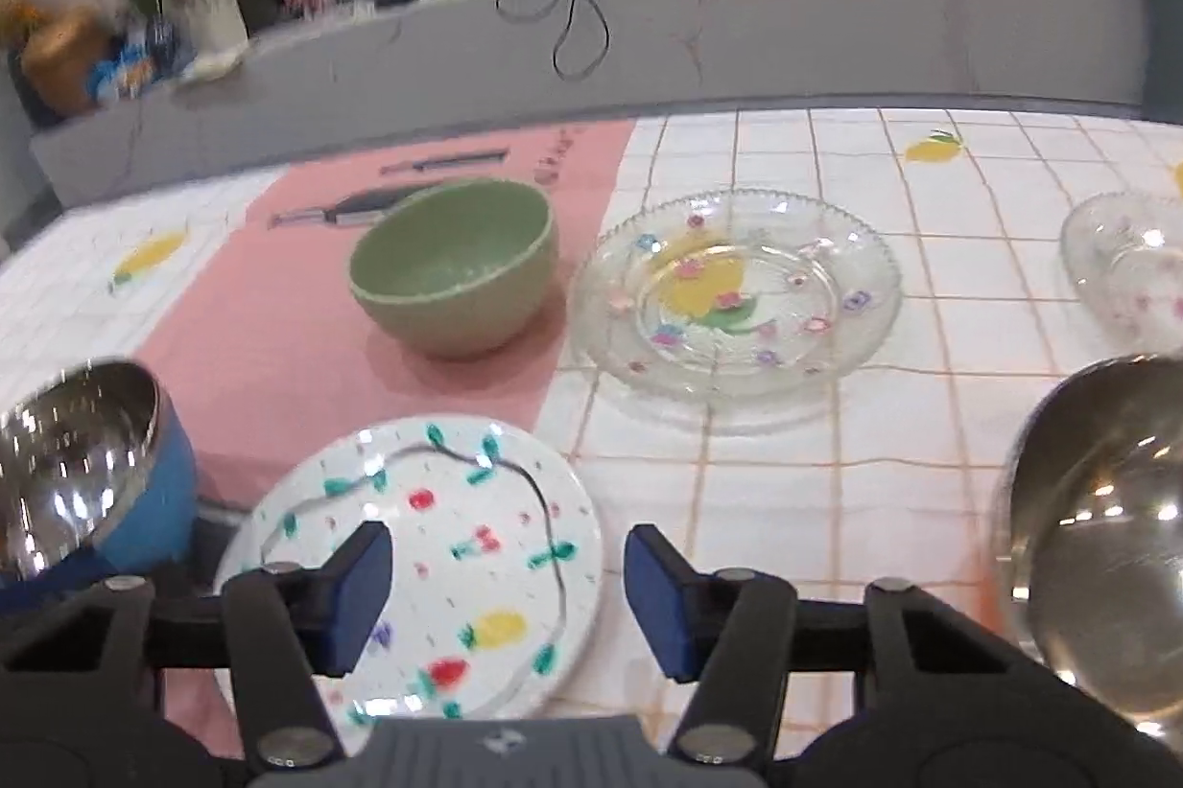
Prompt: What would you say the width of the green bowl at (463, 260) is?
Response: 8.5 cm

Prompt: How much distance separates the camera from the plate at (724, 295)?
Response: 31.4 cm

